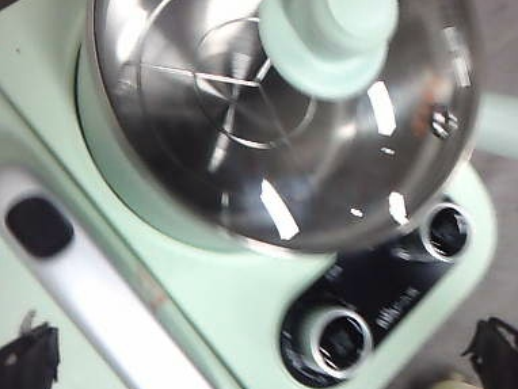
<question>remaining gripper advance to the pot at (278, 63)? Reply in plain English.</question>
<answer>To be level with the pot at (278, 63), the gripper must still advance 104 millimetres.</answer>
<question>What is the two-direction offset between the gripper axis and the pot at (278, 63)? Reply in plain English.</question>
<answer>To center the pot at (278, 63) on the tool axis, the gripper moves 2 millimetres to the right and 40 millimetres up.</answer>
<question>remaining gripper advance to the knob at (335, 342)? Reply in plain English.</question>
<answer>To be level with the knob at (335, 342), the gripper must still advance 147 millimetres.</answer>
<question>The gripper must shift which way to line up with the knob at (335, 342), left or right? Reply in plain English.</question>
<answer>To center on the knob at (335, 342), the arm must translate right.</answer>
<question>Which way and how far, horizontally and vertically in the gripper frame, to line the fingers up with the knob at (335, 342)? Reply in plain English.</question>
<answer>In the tool frame, pointing the fingers straight at the knob at (335, 342) calls for a shift of 31 millimetres to the right and 100 millimetres down.</answer>
